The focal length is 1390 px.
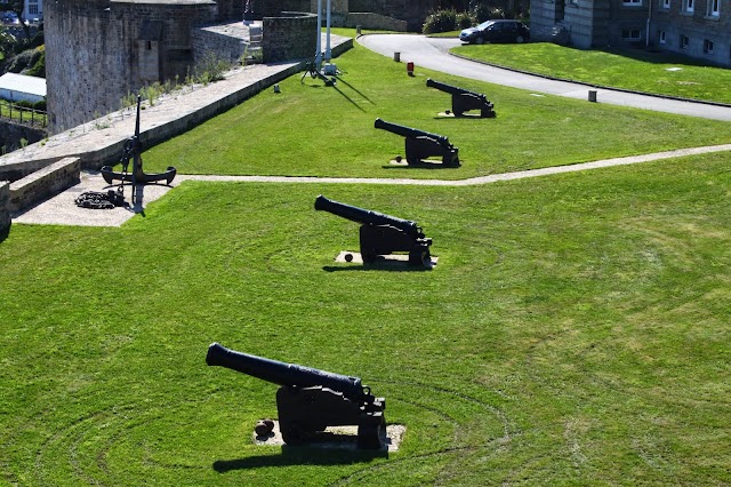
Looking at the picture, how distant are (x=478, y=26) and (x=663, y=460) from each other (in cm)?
4424

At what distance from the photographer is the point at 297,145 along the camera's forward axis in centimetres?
3080

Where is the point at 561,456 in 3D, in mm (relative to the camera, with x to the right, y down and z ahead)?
(1949, 2120, 13852)

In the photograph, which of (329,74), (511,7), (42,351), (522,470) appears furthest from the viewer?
(511,7)

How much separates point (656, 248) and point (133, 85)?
103 ft

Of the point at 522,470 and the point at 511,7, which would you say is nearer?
the point at 522,470

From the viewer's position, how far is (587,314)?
60.1ft

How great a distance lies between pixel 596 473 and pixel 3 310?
9.03m

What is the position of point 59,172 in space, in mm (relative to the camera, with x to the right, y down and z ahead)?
(-5559, -1299, 25328)

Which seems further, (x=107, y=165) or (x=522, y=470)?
(x=107, y=165)

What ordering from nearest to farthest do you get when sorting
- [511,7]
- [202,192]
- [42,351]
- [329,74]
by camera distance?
[42,351] → [202,192] → [329,74] → [511,7]

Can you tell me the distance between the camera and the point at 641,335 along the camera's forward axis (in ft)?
57.3

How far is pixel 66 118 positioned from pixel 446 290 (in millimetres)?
38847

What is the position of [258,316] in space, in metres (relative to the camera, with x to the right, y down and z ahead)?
(-1.42, 0.96, 18.48)

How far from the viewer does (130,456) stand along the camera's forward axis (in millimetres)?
14133

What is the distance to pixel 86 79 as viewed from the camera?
171 ft

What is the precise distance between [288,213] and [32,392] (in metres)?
8.97

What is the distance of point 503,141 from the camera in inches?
1235

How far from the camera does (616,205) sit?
80.8 ft

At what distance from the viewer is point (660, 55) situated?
1845 inches

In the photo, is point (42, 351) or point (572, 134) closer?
point (42, 351)

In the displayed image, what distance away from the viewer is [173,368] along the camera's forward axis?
54.5 ft

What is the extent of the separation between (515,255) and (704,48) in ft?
87.9
